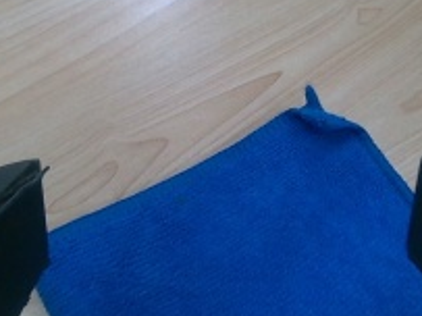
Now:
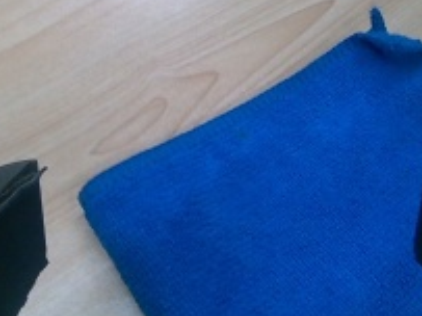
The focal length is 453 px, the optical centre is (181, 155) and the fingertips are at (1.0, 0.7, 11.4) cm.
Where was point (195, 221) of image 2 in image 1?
[127, 281]
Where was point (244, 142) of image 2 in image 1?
[181, 207]
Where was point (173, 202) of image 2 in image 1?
[108, 263]
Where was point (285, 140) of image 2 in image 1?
[221, 206]
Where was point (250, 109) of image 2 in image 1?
[191, 175]
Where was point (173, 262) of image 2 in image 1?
out of view
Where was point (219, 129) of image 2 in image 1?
[159, 195]
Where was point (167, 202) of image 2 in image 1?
[102, 263]
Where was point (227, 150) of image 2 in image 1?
[165, 215]
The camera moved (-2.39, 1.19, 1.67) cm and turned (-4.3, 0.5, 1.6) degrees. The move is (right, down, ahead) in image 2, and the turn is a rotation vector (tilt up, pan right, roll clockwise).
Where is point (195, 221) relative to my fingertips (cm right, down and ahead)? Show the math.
Same point in image 1: (127, 281)
Lens distortion: small
Without the rotation = (127, 281) rotated by (4.3, -0.5, -1.6) degrees = (127, 247)
Shift in x = 127 - 195 = -68 px
Pixels from centre = 127 - 181 = -54 px
Depth = (focal length · move right - pixels from centre · move ahead) / shift = (453 · (-2.39) - (-54) · 1.67) / (-68) = (-1082.67 - (-90.18)) / (-68) = -992.49 / (-68) = 14.6 cm
Right of the camera = (x - centre x) · depth / focal length = (195 - 181) · 14.6 / 453 = 0.5 cm
Down from the camera = (y - centre y) · depth / focal length = (221 - 155) · 14.6 / 453 = 2.1 cm
Offset = (right, down, depth) - fingertips = (0.5, 2.1, 14.6) - (1.0, 0.7, 11.4) = (-0.5, 1.4, 3.2) cm
Between the fingers? no
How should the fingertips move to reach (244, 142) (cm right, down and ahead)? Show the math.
Same point in image 1: (181, 207)
Lens distortion: small
Without the rotation = (181, 207) rotated by (4.3, -0.5, -1.6) degrees = (178, 173)
Shift in x = 178 - 244 = -66 px
Pixels from centre = 178 - 181 = -3 px
Depth = (focal length · move right - pixels from centre · move ahead) / shift = (453 · (-2.39) - (-3) · 1.67) / (-66) = (-1082.67 - (-5.01)) / (-66) = -1077.66 / (-66) = 16.3 cm
Right of the camera = (x - centre x) · depth / focal length = (244 - 181) · 16.3 / 453 = 2.3 cm
Down from the camera = (y - centre y) · depth / focal length = (142 - 155) · 16.3 / 453 = -0.5 cm
Offset = (right, down, depth) - fingertips = (2.3, -0.5, 16.3) - (1.0, 0.7, 11.4) = (1.3, -1.2, 4.9) cm
Between the fingers? no
